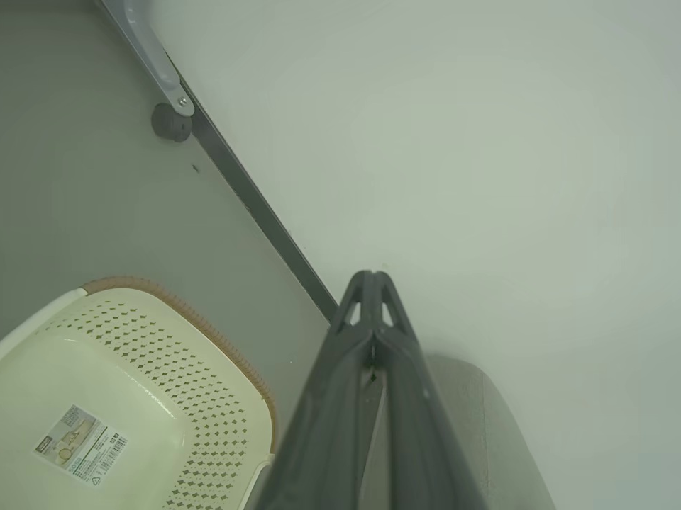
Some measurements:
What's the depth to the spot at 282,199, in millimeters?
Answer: Looks like 719 millimeters.
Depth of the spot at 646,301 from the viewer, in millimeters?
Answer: The spot at 646,301 sits about 593 millimeters away.
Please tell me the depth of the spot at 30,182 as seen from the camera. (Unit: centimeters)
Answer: Maybe 43.9 centimeters.
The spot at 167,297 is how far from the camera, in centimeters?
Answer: Depth: 38.7 centimeters.
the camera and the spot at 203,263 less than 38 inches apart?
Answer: Yep
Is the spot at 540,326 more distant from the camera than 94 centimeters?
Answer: Nope
